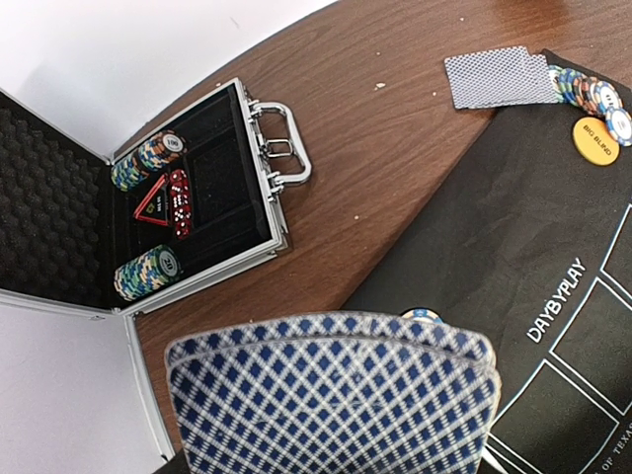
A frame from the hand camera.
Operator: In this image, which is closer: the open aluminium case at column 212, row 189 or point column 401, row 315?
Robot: point column 401, row 315
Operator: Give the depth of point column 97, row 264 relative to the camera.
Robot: 31.1 cm
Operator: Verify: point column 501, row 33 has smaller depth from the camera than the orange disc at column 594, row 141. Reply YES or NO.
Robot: NO
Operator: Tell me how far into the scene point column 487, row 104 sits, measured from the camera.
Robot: 25.5 cm
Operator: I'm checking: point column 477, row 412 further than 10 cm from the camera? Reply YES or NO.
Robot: NO
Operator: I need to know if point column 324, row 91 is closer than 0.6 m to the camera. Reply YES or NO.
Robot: YES
